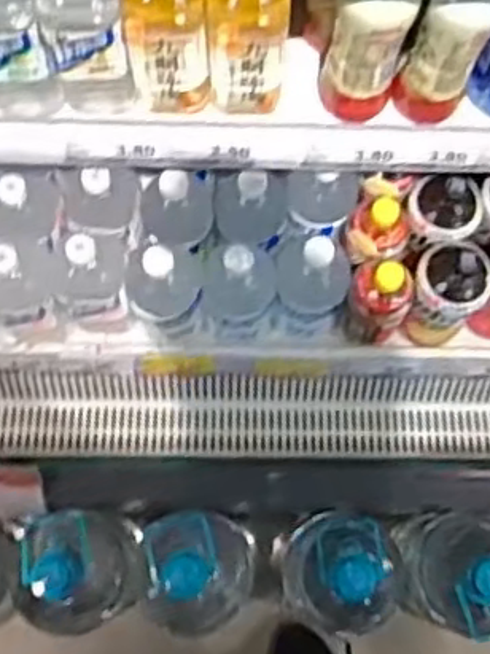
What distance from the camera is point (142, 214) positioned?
1.04 metres

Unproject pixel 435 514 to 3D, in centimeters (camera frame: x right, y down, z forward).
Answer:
(29.1, 28.2, 139.5)

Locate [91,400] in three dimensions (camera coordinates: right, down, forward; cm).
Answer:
(-20.3, 9.3, 120.2)

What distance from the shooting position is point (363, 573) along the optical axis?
120.3 centimetres

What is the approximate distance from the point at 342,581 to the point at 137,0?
0.83 m

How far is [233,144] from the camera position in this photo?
0.81 metres

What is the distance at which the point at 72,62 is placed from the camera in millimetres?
694

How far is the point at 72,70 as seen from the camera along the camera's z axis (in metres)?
0.71

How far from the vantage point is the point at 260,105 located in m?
0.77

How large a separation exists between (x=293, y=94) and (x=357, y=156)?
8.3 centimetres

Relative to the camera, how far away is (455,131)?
0.81 metres

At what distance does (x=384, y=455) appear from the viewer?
1377 millimetres

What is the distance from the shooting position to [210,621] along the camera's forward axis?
1324 mm

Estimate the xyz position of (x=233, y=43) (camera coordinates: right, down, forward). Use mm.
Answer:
(-9, -218, 665)

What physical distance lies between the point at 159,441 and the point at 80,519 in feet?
0.48

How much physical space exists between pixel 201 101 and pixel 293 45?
11.0cm
